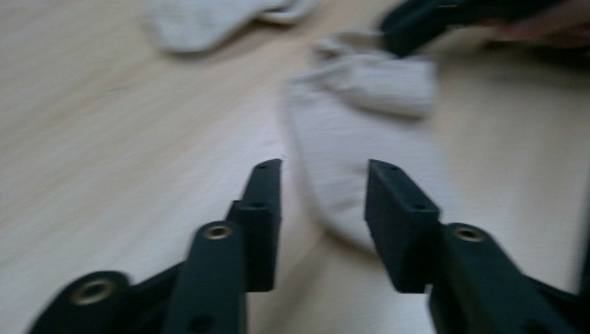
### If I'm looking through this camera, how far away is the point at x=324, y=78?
Its depth is about 19 centimetres.

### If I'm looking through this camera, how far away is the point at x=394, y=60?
Its depth is about 19 centimetres.

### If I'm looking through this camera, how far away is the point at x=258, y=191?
Its depth is about 8 centimetres.

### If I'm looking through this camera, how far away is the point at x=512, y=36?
Its depth is about 19 centimetres.

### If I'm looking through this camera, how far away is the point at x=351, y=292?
Its depth is about 13 centimetres.

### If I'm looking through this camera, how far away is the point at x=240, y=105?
Its depth is about 18 centimetres.

